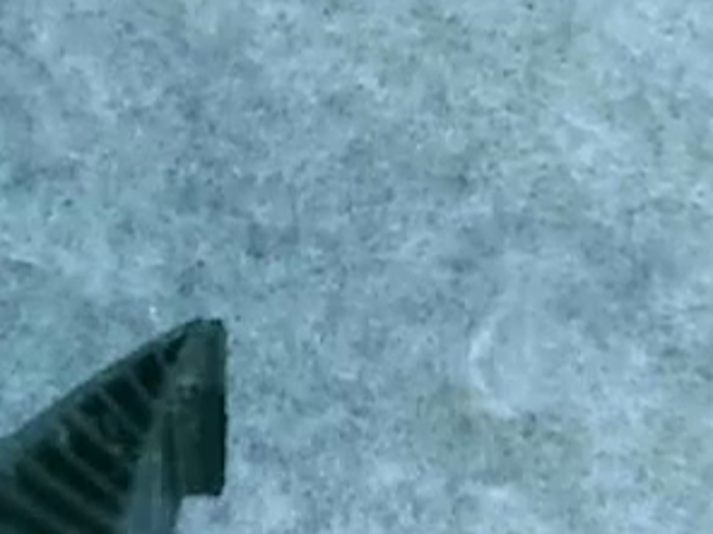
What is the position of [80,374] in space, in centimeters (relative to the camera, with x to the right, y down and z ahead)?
(-3.5, 1.3, 13.7)

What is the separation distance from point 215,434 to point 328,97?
4.9 cm

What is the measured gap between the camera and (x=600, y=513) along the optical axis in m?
0.143

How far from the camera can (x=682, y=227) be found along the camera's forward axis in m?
0.145

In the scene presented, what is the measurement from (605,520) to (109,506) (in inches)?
2.80

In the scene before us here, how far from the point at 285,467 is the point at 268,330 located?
17mm

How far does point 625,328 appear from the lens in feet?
0.473

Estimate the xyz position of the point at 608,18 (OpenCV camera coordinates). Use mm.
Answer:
(34, -34, 147)

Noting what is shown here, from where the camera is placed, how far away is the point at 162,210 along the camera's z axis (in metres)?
0.139

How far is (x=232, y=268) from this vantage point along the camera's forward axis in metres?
0.140

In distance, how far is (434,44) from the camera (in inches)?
5.68

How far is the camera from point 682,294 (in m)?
0.145

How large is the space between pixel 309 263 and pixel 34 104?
0.041 metres

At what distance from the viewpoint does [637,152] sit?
5.73 inches

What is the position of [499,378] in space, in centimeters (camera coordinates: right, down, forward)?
(1.8, 1.4, 14.3)

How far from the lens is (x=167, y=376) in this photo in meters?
0.113

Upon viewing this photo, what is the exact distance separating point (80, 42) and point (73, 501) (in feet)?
0.222

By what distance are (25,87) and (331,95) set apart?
0.132 feet
